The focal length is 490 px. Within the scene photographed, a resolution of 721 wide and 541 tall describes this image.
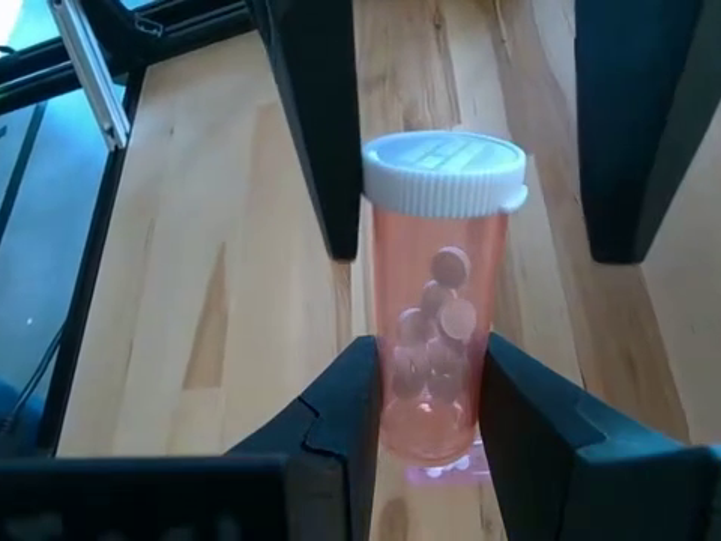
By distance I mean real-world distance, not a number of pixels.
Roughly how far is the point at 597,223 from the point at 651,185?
1.0 centimetres

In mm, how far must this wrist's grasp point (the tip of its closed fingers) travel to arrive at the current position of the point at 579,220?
220

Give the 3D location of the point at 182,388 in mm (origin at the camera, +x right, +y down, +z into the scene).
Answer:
(-121, 81, 338)

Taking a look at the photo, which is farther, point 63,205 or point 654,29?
point 63,205

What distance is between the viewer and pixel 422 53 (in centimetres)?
39.0

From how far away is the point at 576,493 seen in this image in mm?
59

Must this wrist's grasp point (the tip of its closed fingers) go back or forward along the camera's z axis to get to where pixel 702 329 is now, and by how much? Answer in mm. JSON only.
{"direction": "forward", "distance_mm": 133}

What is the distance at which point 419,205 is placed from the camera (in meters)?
0.075

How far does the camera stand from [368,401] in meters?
0.076

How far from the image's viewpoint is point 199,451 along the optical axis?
0.315m

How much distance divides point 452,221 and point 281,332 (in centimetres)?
26.6

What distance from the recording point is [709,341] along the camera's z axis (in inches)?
9.38

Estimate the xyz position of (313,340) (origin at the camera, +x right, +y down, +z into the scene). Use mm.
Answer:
(-30, 45, 318)

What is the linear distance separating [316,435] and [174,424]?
301 mm

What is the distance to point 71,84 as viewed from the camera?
1.767 ft

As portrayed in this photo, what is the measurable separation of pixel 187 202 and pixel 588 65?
15.14 inches

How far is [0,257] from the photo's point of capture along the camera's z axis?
170.8 centimetres

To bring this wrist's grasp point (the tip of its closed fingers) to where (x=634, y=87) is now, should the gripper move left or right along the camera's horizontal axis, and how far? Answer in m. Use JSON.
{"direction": "right", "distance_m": 0.022}

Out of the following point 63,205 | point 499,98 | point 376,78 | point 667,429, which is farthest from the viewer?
point 63,205

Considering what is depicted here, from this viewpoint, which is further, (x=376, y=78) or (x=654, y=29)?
(x=376, y=78)

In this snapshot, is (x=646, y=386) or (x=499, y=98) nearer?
(x=646, y=386)

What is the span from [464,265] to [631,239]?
0.086 ft

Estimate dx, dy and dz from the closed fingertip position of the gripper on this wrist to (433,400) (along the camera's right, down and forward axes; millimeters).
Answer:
(-2, 6, -16)

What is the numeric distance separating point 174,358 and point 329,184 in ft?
1.004

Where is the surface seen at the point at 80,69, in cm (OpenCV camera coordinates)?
(-25.5, -18.3, 45.3)

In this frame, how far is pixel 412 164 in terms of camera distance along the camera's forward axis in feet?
0.250

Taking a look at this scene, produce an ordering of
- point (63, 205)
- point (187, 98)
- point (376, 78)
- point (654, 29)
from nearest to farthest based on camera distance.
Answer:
point (654, 29) < point (376, 78) < point (187, 98) < point (63, 205)
